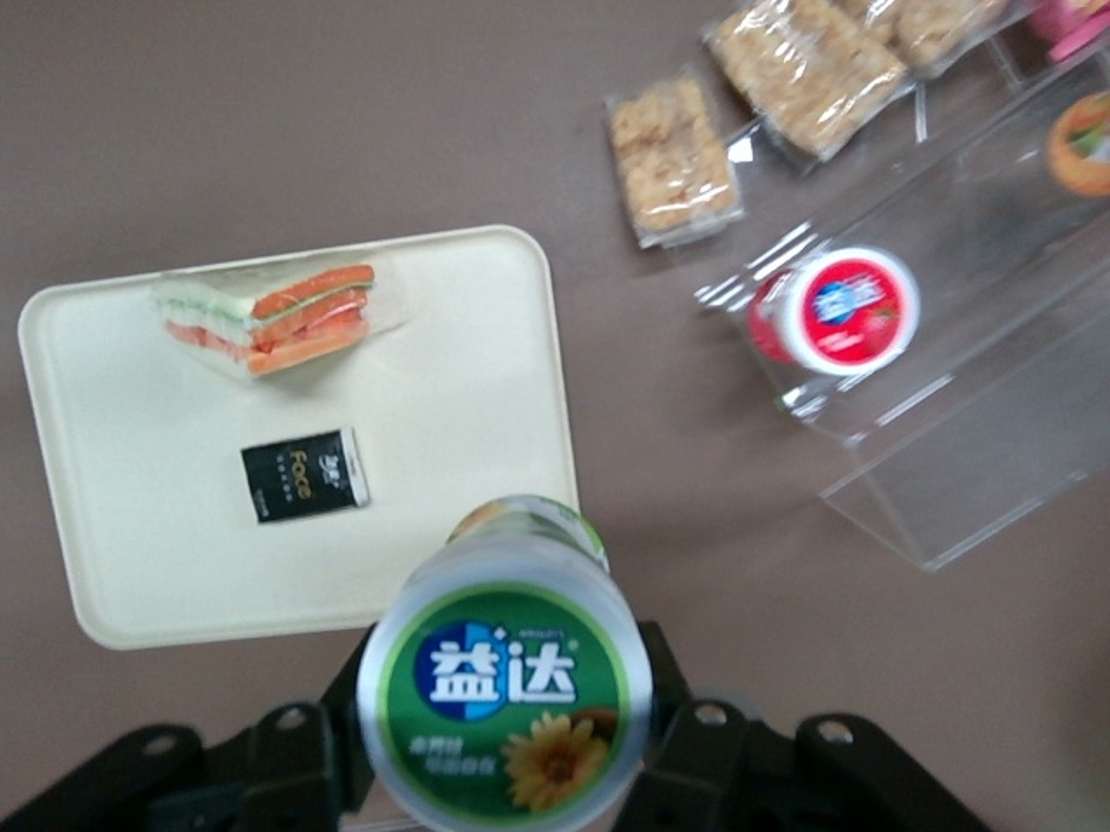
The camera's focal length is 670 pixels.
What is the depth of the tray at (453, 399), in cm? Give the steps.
Actual size: about 38.4 cm
Opposite edges: (49, 478), (565, 407)
Size in the image = sqrt((565 - 49)^2 + (478 - 407)^2) = 521 px
Distance = focal length * actual size / size in the image = 670 * 38.4 / 521 = 49.4 cm
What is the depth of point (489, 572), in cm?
12.0
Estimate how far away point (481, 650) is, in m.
0.12
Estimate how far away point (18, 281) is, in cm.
47.6
